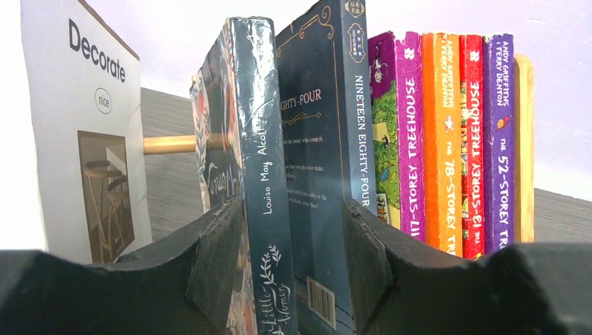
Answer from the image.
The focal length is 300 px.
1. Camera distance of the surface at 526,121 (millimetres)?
The camera sees the surface at 526,121 at a depth of 190 mm.
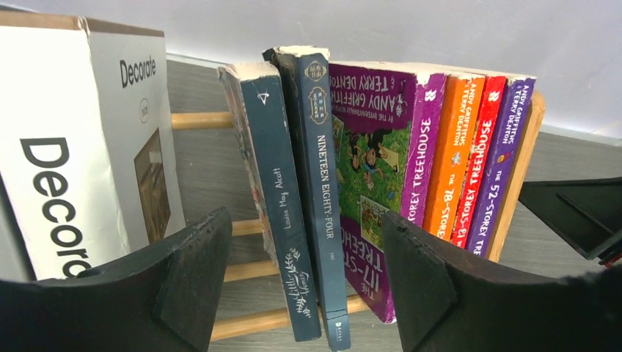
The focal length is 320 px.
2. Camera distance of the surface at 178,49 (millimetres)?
The camera sees the surface at 178,49 at a depth of 454 mm.
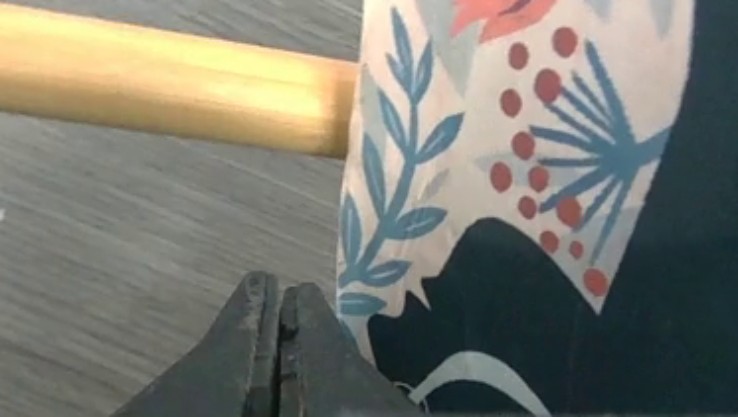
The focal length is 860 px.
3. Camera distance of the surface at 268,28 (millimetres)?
The camera sees the surface at 268,28 at a depth of 270 mm.
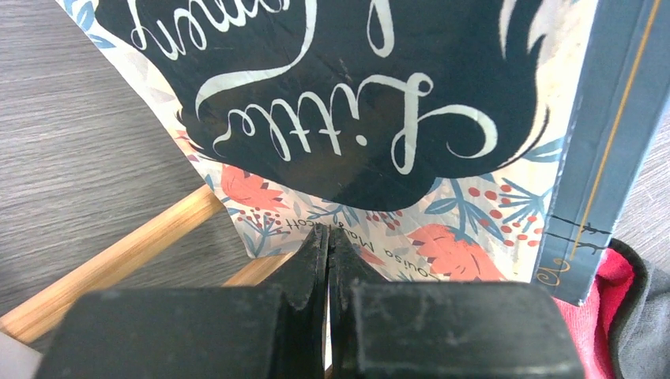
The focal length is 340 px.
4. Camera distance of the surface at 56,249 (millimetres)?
The camera sees the surface at 56,249 at a depth of 174 mm.
